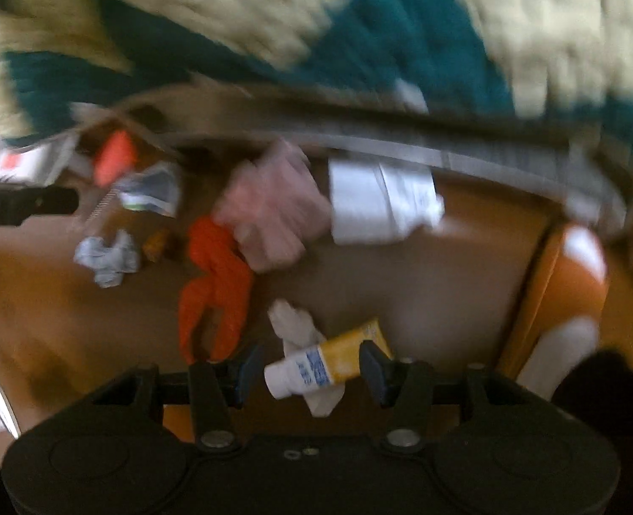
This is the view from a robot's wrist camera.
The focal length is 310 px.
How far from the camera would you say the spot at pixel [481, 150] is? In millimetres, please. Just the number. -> 246
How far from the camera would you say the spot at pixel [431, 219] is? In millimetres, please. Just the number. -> 341
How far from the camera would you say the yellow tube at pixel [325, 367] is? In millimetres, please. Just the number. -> 297
